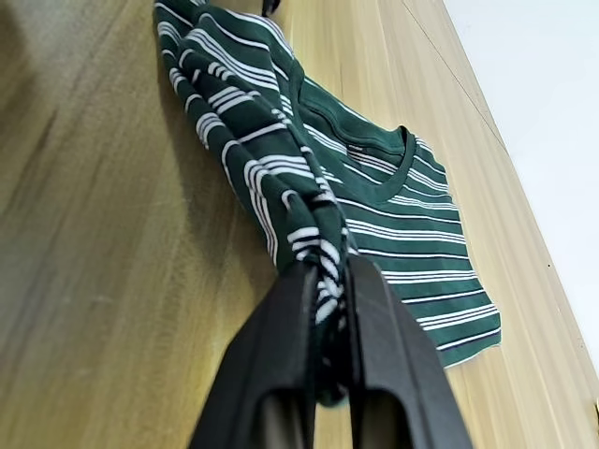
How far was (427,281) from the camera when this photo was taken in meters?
0.237

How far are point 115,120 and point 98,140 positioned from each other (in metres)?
0.015

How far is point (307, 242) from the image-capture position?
0.086m

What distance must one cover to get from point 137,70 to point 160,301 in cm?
12.0

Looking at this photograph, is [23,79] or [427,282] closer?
[23,79]

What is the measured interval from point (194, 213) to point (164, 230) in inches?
0.67

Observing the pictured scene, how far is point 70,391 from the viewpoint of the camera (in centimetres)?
9.2

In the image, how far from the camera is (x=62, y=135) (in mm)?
115

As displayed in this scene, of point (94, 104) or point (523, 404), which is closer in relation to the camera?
point (94, 104)

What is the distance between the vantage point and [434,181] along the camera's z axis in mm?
311

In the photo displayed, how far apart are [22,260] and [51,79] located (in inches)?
3.11

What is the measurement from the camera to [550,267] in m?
0.615

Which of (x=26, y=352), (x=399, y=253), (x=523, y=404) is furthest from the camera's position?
(x=523, y=404)

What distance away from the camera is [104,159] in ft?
0.403

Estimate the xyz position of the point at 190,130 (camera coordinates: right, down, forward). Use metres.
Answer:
(-0.060, -0.057, 0.149)

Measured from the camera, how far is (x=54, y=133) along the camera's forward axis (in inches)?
4.47

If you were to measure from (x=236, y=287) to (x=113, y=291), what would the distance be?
51mm

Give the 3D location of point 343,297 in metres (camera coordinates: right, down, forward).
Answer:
(0.010, 0.016, 0.076)

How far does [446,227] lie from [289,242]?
248 millimetres

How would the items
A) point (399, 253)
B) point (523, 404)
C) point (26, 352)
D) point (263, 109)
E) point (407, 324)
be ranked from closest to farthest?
1. point (407, 324)
2. point (26, 352)
3. point (263, 109)
4. point (399, 253)
5. point (523, 404)

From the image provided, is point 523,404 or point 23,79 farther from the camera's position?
point 523,404

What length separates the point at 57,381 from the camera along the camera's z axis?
3.60 inches

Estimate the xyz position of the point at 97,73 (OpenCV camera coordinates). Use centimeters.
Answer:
(-9.8, -7.8, 13.3)
